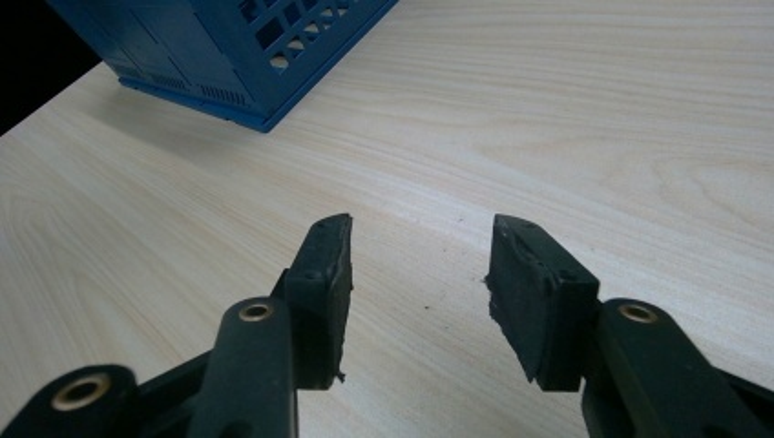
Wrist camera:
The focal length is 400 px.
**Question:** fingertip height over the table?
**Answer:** Around 6 centimeters.

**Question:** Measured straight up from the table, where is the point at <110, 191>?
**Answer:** Around 0 centimeters.

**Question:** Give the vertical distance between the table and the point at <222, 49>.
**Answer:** Around 6 centimeters.

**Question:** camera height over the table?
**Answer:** Around 15 centimeters.

